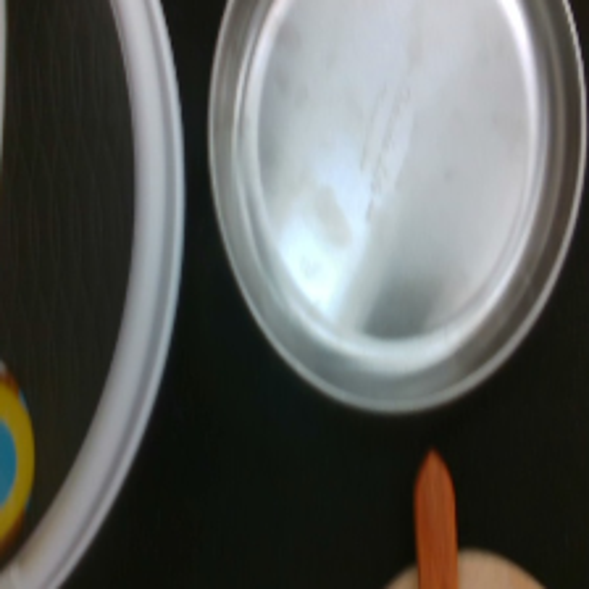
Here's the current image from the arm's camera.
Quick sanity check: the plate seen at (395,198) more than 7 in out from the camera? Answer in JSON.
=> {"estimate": true}
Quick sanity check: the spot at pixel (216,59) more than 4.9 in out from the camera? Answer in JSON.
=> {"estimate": true}
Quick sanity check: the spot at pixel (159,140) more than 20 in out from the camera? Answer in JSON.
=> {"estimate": false}
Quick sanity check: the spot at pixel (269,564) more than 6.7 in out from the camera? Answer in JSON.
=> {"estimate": true}
